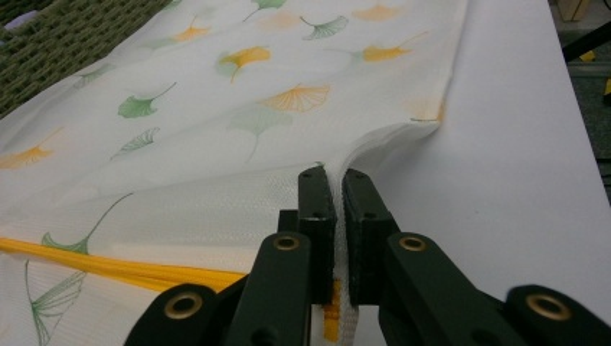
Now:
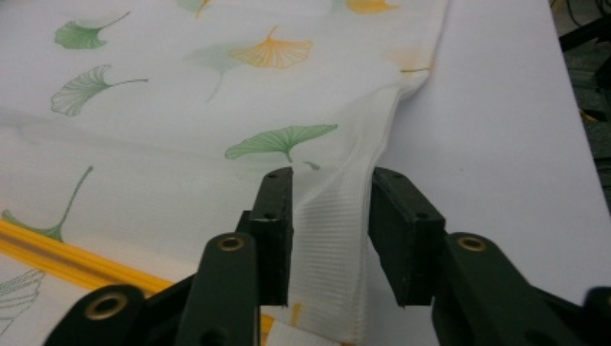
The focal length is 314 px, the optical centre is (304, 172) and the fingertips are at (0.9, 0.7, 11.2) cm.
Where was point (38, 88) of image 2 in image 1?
[102, 152]
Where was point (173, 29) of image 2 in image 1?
[211, 93]
